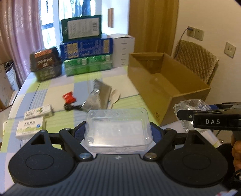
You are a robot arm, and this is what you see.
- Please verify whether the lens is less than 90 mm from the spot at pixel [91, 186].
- yes
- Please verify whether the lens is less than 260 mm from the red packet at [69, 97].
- no
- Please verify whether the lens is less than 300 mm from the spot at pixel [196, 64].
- no
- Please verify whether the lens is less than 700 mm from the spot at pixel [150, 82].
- yes
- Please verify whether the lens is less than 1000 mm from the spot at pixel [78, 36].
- yes
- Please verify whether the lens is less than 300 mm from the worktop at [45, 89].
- no
